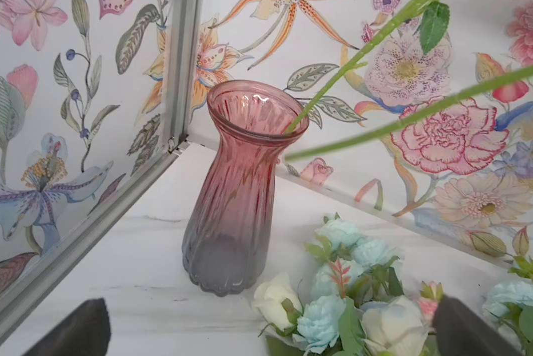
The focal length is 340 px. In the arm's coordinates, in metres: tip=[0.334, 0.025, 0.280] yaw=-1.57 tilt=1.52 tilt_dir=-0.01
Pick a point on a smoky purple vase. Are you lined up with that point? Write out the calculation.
Smoky purple vase: pixel (252, 112)
Where the gripper would land if lowered straight down: below the picture
Gap right in the picture ≈ -0.005 m
Gap up in the picture ≈ 0.262 m
Picture right, in the arm's axes = (cos(yaw), sin(yaw)) = (cos(-1.57), sin(-1.57)) = (0.001, -1.000)
Picture up, in the arm's axes = (-sin(yaw), cos(yaw)) = (1.000, 0.001)
Move = gap right × picture right + gap up × picture up = -0.005 × (0.001, -1.000) + 0.262 × (1.000, 0.001) = (0.262, 0.005) m
Goal = tip + move = (0.334, 0.025) + (0.262, 0.005) = (0.596, 0.030) m
Length of the move = √(0.262² + 0.005²) = 0.262 m
Lined up (within 0.02 m)? 0.262 ≥ 0.02, so no
